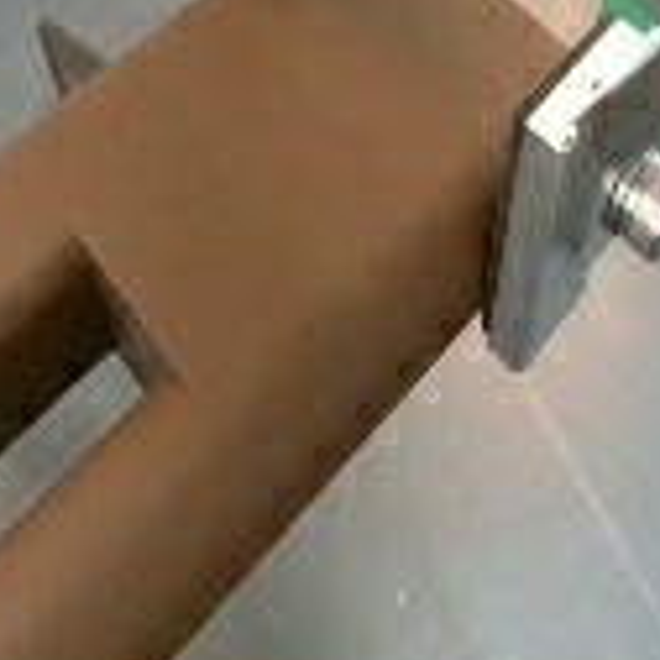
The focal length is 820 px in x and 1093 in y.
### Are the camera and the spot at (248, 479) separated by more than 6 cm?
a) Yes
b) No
a) Yes

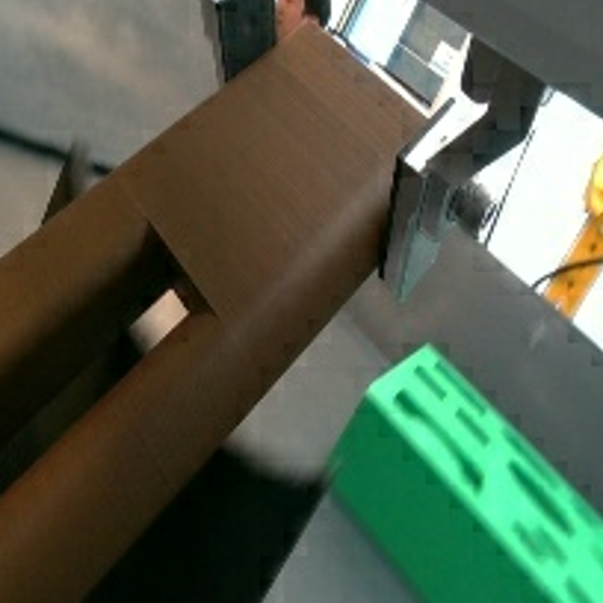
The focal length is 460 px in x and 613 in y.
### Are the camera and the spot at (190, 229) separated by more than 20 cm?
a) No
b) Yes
a) No

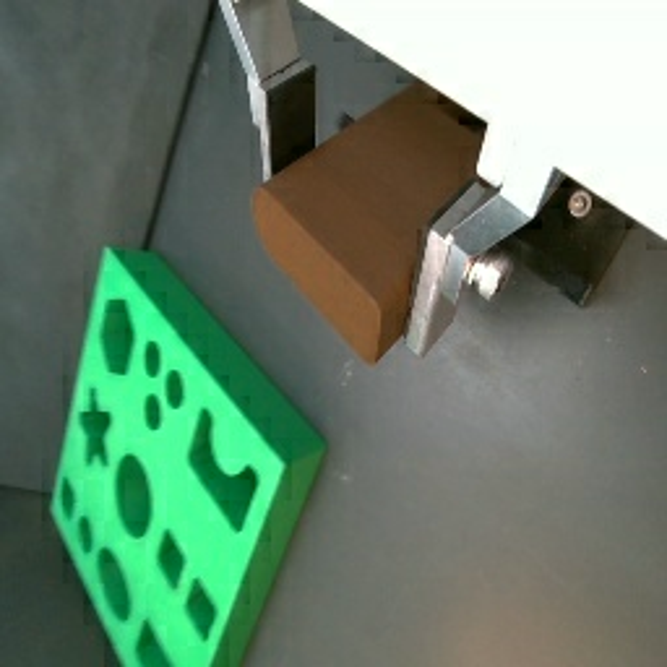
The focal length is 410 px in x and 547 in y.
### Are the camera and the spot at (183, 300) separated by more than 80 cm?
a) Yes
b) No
b) No

